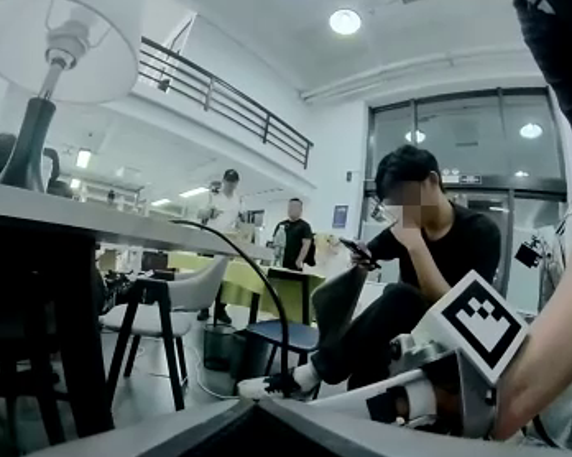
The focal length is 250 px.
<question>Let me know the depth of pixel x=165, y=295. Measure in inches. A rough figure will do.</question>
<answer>31 in</answer>
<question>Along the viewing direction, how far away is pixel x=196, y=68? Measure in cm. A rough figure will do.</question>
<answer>350 cm</answer>
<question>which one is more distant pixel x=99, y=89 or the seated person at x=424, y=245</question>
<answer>the seated person at x=424, y=245</answer>
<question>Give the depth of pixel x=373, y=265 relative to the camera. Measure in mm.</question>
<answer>830 mm</answer>
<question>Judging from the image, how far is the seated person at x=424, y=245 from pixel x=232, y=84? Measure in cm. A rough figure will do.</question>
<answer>433 cm</answer>
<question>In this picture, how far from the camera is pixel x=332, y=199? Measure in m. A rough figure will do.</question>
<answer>4.92 m</answer>
